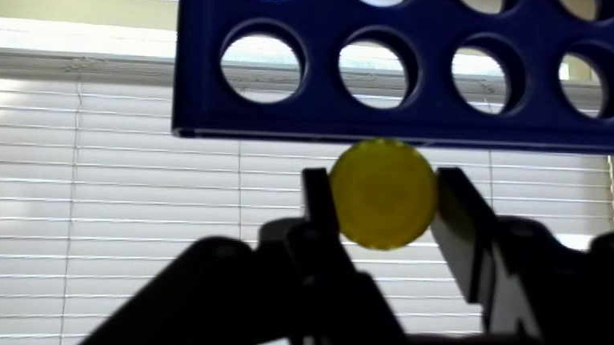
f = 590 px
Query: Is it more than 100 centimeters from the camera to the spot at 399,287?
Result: No.
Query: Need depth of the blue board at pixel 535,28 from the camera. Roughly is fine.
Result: Around 18 centimeters.
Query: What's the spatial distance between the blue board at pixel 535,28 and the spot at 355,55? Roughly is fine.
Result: Around 59 centimeters.
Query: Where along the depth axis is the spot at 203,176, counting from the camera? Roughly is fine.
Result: Around 70 centimeters.
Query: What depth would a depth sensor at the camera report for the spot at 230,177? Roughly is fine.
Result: Around 71 centimeters.
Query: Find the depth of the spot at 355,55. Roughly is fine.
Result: Around 76 centimeters.
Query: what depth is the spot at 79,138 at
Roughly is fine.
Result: Around 68 centimeters.
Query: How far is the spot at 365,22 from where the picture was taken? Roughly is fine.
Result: Around 17 centimeters.
